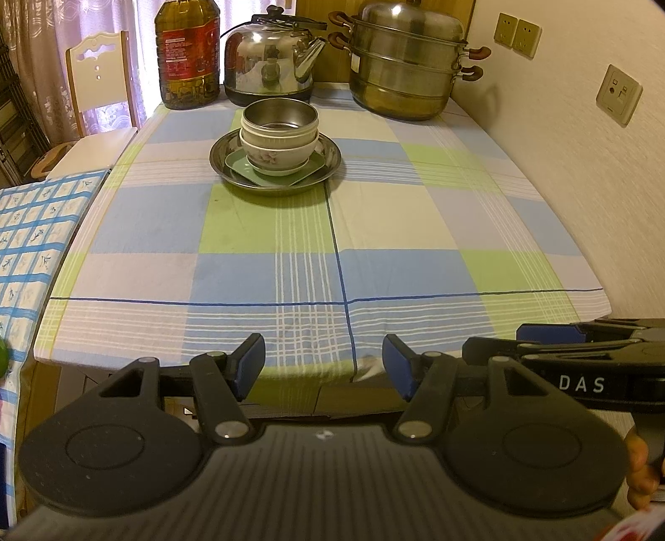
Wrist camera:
Tell me the distance from the viewpoint to the spot at (515, 85). Use millimetres. 572 mm
Give the depth of the spot at (391, 166) relative to the camera. Use millimetres. 537 mm
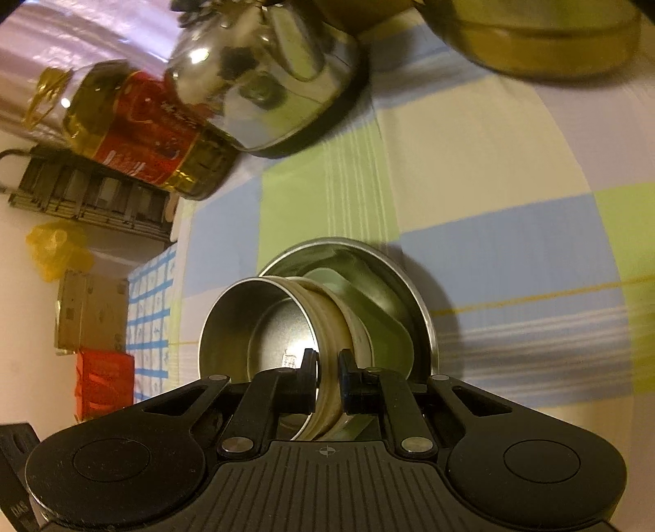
Tell me the distance from the viewpoint to the spot at (68, 363). Use millimetres. 1074 mm
Give the depth of the spot at (90, 219) relative to the camera. Use millimetres. 1533 mm
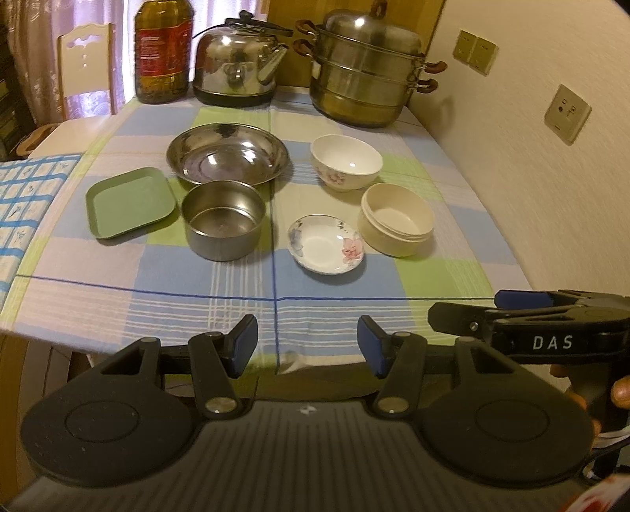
Tell me the distance from the viewpoint to the spot at (230, 62). Use millimetres. 580 mm
Give the depth of the spot at (379, 360) relative to the camera. Use millimetres. 97 mm
